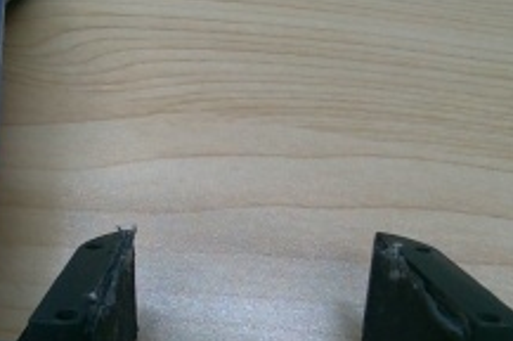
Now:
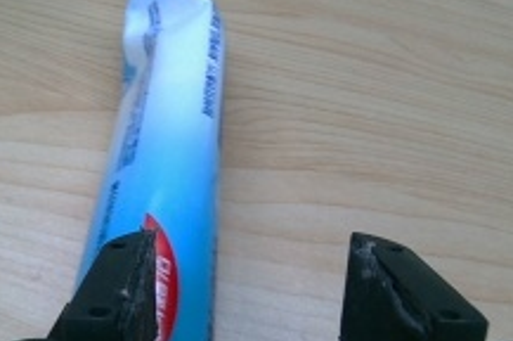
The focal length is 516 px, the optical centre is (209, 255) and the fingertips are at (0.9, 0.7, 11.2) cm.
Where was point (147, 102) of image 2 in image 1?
out of view
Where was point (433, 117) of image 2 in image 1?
[339, 21]
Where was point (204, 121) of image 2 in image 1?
out of view
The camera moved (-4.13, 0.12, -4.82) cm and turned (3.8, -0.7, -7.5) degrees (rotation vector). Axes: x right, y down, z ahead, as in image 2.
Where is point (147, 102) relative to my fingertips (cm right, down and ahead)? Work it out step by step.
In image 1: out of view, so can't triangulate
Depth: about 15.2 cm
Right of the camera = (x - centre x) * depth / focal length = (147 - 209) * 15.2 / 516 = -1.8 cm
Down from the camera = (y - centre y) * depth / focal length = (102 - 255) * 15.2 / 516 = -4.5 cm
From the fingertips = (right, down, depth) - fingertips = (-1.8, -4.5, 15.2) - (0.9, 0.7, 11.2) = (-2.7, -5.2, 4.0) cm
Between the fingers? no
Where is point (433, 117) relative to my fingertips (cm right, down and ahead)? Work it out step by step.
In image 1: (339, 21)
Lens distortion: small
Corrected for the turn = (339, 21) rotated by (-3.8, 0.7, 7.5) degrees = (369, 79)
Disparity in x = 369 - 433 = -64 px
Pixels from centre = 369 - 209 = 160 px
Depth = (focal length * move right - pixels from centre * move ahead) / disparity = (516 * (-4.13) - 160 * (-4.82)) / (-64) = (-2131.08 - (-771.2)) / (-64) = -1359.88 / (-64) = 21.2 cm
Right of the camera = (x - centre x) * depth / focal length = (433 - 209) * 21.2 / 516 = 9.2 cm
Down from the camera = (y - centre y) * depth / focal length = (117 - 255) * 21.2 / 516 = -5.7 cm
From the fingertips = (right, down, depth) - fingertips = (9.2, -5.7, 21.2) - (0.9, 0.7, 11.2) = (8.3, -6.4, 10.0) cm
Between the fingers? no
